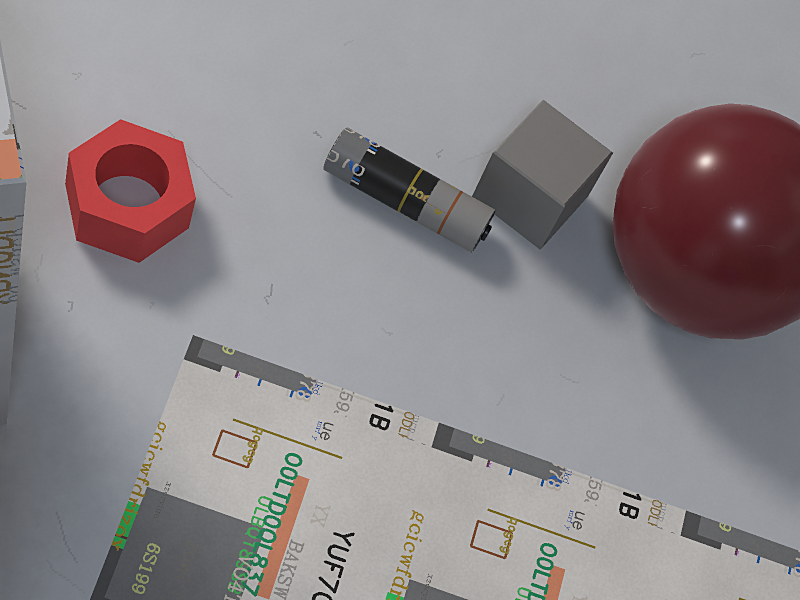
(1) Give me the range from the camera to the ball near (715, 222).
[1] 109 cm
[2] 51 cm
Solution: 2
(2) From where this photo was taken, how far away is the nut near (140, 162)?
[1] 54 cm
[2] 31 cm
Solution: 1
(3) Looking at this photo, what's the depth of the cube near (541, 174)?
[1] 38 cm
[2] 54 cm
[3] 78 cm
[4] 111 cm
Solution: 2
